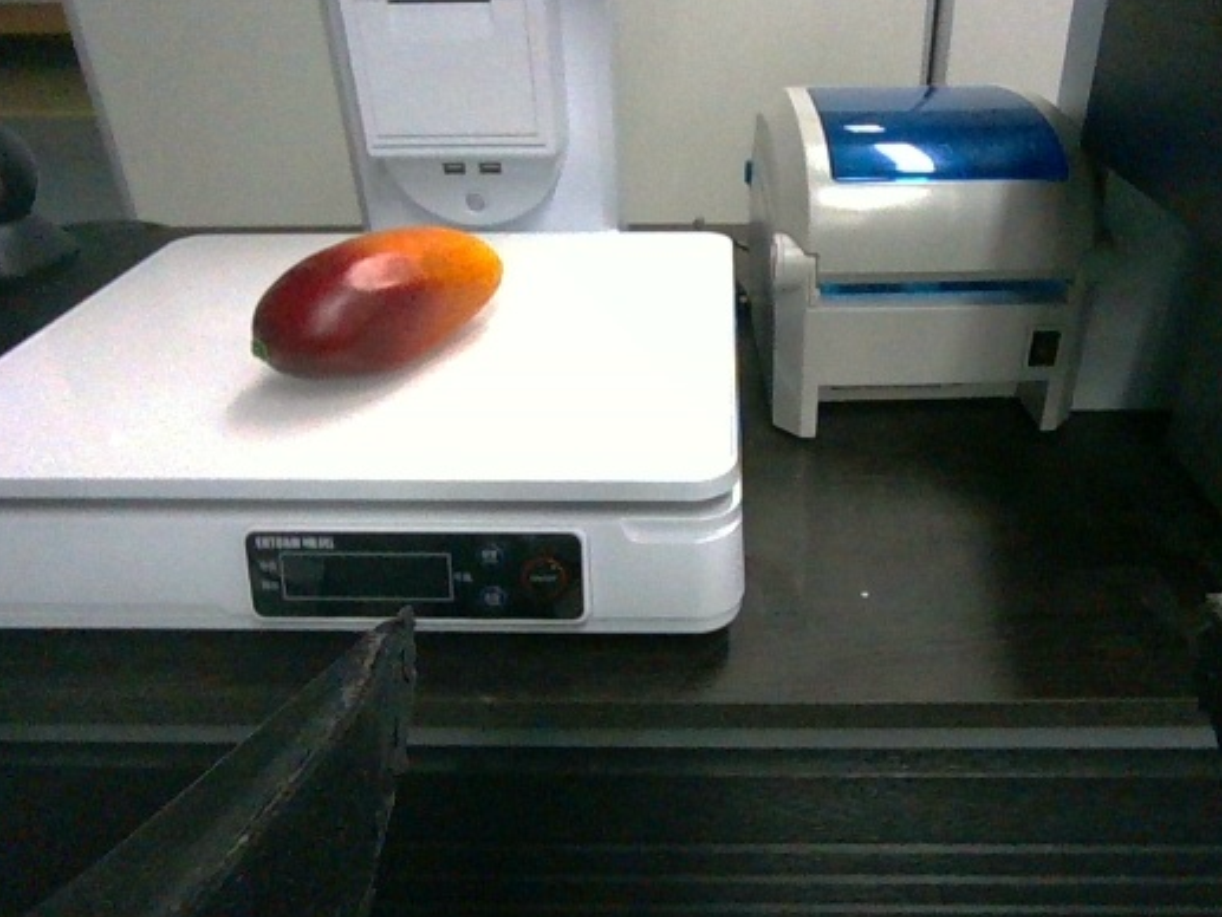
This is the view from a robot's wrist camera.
Along its longest axis, how long is the mango?
A) 15.8 cm
B) 23.1 cm
C) 33.9 cm
D) 10.8 cm
D
Please tell me the depth of the mango as seen from the camera.
A) 73.8 cm
B) 11.8 cm
C) 40.1 cm
D) 21.8 cm
C
Tell me if the mango would slide into a 3 cm opening without touching the sides.
A) Yes
B) No
B
